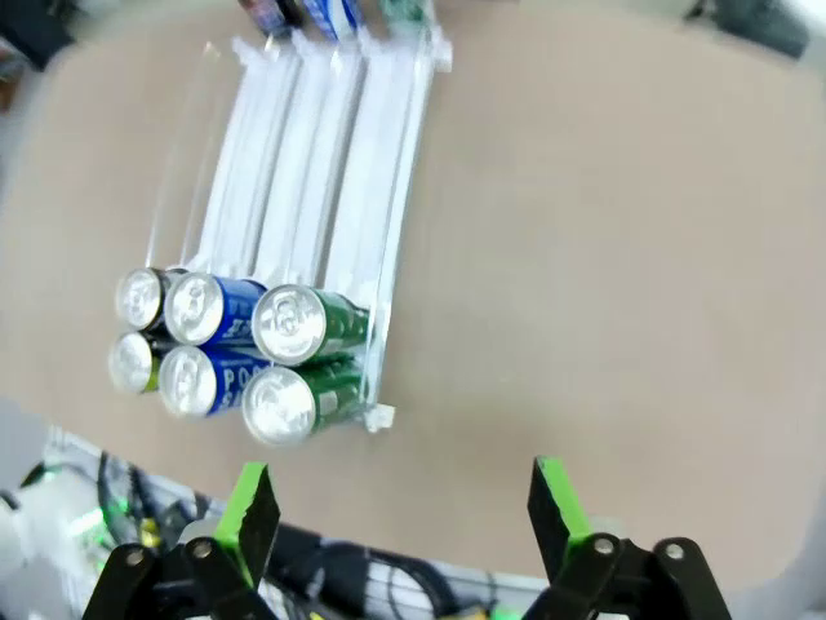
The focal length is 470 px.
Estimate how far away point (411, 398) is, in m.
0.42
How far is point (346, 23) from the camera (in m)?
0.42
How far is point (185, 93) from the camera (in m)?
0.48
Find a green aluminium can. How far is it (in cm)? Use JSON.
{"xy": [302, 323], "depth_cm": 28.9}
